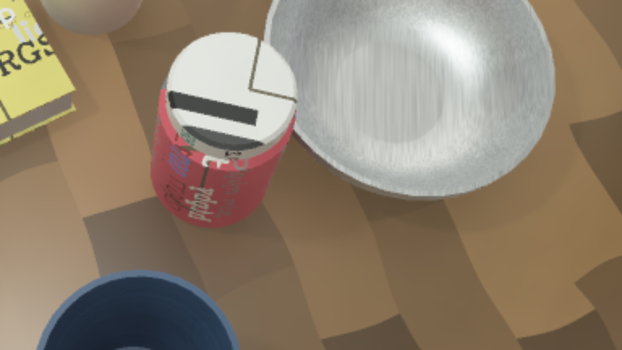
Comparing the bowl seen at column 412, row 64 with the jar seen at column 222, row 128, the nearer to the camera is the jar.
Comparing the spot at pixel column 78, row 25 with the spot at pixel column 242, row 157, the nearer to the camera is the spot at pixel column 242, row 157.
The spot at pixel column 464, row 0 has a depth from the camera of 613 mm.
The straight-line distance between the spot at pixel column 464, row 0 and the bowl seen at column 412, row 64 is 48 mm.
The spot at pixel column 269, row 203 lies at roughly 569 mm from the camera.
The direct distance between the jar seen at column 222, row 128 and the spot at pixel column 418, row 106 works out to 176 mm.
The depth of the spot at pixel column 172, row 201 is 535 mm.
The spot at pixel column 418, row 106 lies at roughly 604 mm from the camera.
